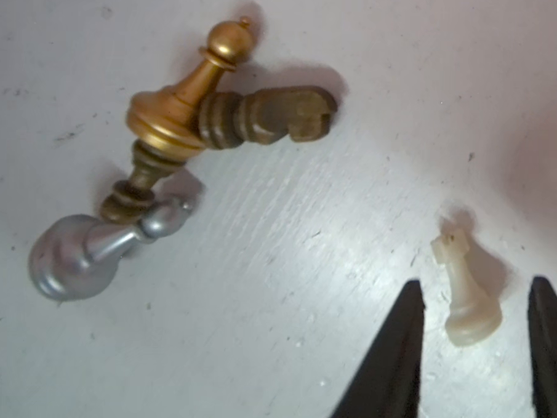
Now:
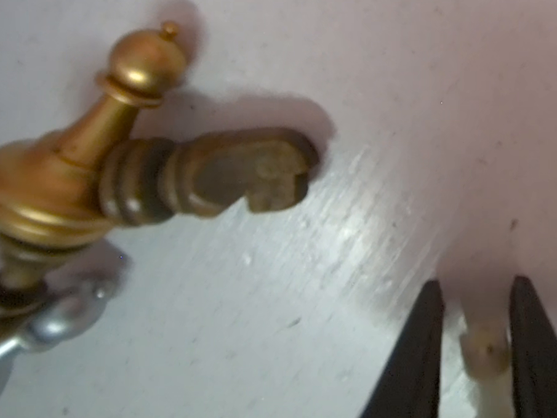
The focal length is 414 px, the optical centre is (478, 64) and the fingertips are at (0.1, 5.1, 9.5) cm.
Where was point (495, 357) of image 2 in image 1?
[456, 243]
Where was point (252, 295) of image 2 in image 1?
[287, 212]
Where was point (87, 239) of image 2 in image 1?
[189, 153]
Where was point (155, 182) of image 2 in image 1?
[232, 117]
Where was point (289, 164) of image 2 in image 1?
[318, 107]
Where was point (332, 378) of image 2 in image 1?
[341, 278]
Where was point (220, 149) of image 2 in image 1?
[274, 95]
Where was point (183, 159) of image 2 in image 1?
[250, 101]
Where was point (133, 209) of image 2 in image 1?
[218, 135]
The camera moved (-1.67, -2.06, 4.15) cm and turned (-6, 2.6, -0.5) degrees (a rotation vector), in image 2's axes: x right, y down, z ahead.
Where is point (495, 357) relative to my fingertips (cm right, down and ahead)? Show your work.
In image 1: (456, 243)
Lens distortion: small
Without the rotation = (456, 243) rotated by (6, -2.6, 0.5) degrees = (437, 194)
Parallax in y = 194 - 357 = -163 px
Pixels from centre = 194 - 64 = 130 px
Depth = (focal length * move down - pixels from centre * move ahead) / parallax = (414 * (-2.06) - 130 * 4.15) / (-163) = (-852.84 - 539.5) / (-163) = -1392.34 / (-163) = 8.5 cm
Right of the camera: about 0.4 cm
Down from the camera: about 5.6 cm
From the fingertips = (right, down, depth) - fingertips = (0.4, 5.6, 8.5) - (0.1, 5.1, 9.5) = (0.3, 0.5, -1.0) cm
Is that point where the fingertips would close? yes
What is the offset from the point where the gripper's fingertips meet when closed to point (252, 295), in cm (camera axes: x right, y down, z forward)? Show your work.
In image 1: (287, 212)
Lens distortion: small
Without the rotation = (287, 212) rotated by (6, -2.6, 0.5) degrees = (269, 166)
Parallax in y = 166 - 295 = -129 px
Pixels from centre = 166 - 64 = 102 px
Depth = (focal length * move down - pixels from centre * move ahead) / parallax = (414 * (-2.06) - 102 * 4.15) / (-129) = (-852.84 - 423.3) / (-129) = -1276.14 / (-129) = 9.9 cm
Right of the camera: about -5.4 cm
Down from the camera: about 5.2 cm
From the fingertips = (right, down, depth) - fingertips = (-5.4, 5.2, 9.9) - (0.1, 5.1, 9.5) = (-5.5, 0.1, 0.4) cm
Is that point where the fingertips would close? no
